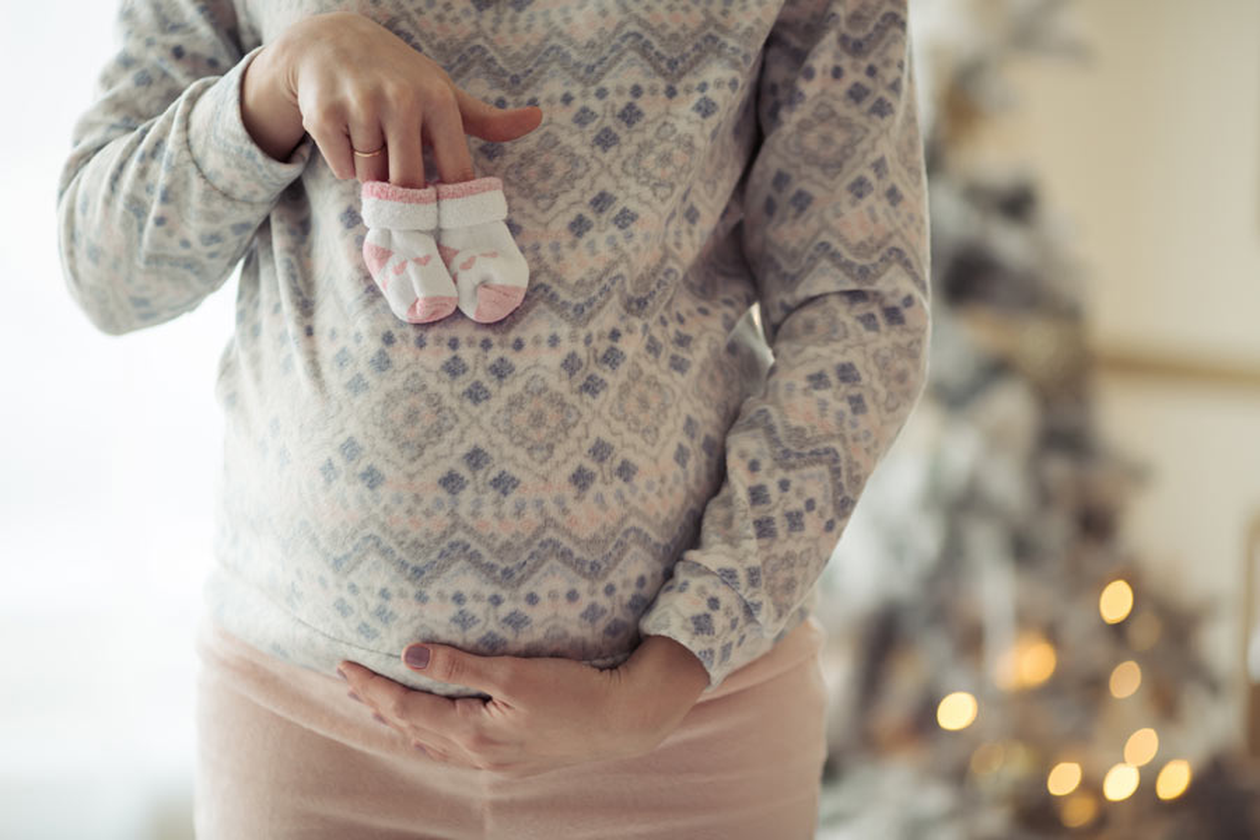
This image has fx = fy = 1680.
the pink and white sock seen at (480, 248) z distance from camera:
883 millimeters
width (the pink and white sock seen at (480, 248)):
39 millimeters
